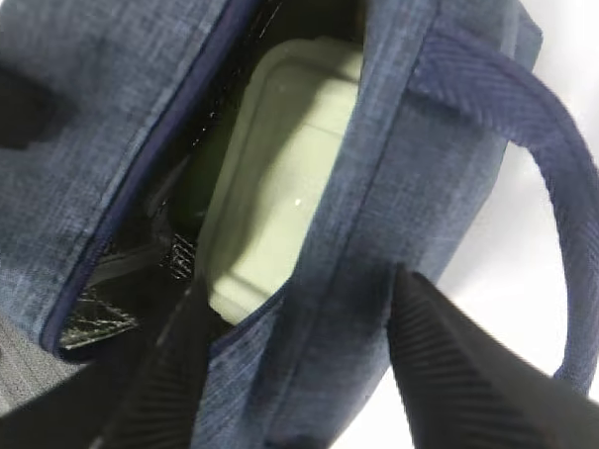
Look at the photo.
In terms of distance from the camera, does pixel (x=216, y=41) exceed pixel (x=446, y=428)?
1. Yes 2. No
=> 1. Yes
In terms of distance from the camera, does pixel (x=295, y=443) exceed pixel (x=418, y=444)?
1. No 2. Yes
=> 2. Yes
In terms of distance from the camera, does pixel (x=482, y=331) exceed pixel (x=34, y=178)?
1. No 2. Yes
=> 1. No
